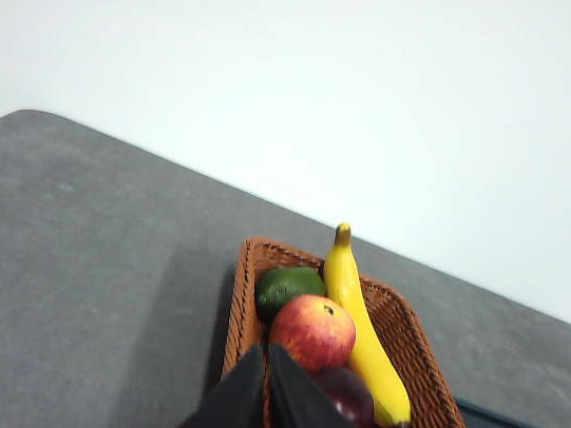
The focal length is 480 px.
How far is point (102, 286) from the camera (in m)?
0.425
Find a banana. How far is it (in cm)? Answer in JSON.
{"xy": [369, 363], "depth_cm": 41.4}
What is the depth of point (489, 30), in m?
0.654
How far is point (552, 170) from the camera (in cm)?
75.8
